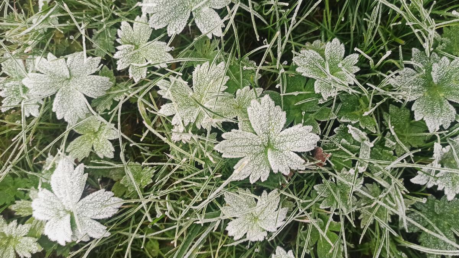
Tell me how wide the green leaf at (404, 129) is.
1.2 inches.

